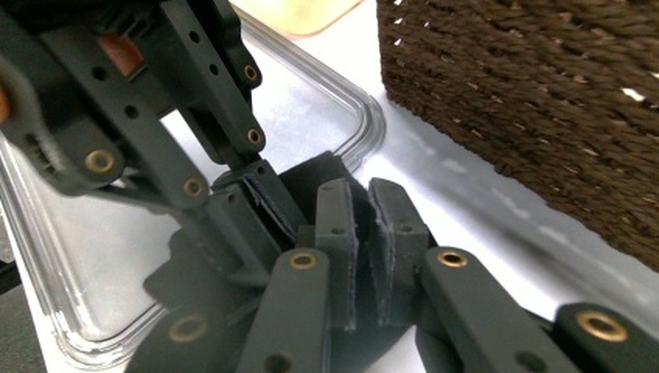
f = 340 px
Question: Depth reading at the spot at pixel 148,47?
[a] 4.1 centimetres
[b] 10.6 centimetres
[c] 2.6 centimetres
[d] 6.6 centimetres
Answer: b

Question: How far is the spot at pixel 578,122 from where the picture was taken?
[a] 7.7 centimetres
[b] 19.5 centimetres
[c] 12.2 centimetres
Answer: c

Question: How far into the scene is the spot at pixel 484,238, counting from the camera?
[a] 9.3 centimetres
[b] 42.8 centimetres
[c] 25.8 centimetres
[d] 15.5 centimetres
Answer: d

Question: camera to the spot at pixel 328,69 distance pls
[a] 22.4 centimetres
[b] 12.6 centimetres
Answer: a

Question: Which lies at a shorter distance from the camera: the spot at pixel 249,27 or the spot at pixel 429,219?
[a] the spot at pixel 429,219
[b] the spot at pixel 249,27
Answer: a

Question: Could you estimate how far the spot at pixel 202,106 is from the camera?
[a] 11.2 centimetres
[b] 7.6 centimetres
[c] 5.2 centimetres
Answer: a

